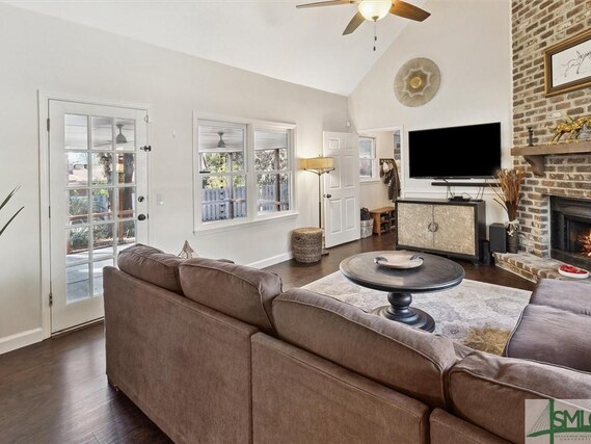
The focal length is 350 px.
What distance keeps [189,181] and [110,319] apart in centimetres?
228

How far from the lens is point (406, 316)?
2.92 m

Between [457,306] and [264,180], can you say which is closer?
[457,306]

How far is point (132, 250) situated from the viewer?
216 cm

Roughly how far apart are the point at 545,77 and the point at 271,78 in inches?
133

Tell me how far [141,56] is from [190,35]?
591mm

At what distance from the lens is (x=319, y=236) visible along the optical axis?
5.27 m

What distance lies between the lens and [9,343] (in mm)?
2838

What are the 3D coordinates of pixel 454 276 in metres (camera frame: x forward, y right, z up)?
(2.61, 1.18, -0.40)

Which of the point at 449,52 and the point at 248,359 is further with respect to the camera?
the point at 449,52

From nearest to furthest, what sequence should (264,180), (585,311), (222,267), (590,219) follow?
1. (222,267)
2. (585,311)
3. (590,219)
4. (264,180)

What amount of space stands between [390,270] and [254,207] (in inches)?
104

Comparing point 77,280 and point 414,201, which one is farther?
point 414,201

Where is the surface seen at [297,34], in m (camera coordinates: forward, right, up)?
(4.68, 0.03, 2.47)

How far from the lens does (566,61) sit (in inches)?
142

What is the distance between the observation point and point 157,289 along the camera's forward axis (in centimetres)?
181

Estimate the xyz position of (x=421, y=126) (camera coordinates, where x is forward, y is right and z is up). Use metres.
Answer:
(5.72, 2.04, 1.55)

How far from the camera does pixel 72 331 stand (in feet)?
10.4

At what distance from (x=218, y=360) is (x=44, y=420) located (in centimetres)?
132

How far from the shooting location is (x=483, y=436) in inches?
30.0

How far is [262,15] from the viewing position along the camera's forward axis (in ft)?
13.6

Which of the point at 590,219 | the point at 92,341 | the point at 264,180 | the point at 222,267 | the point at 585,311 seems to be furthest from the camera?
the point at 264,180

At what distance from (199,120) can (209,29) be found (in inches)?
39.0
